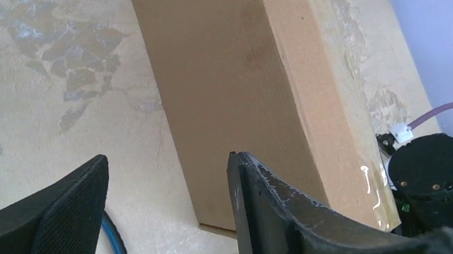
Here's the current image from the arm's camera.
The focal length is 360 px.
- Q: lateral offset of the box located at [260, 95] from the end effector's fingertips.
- 5.5 cm right
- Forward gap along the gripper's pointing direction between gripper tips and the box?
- about 8.7 cm
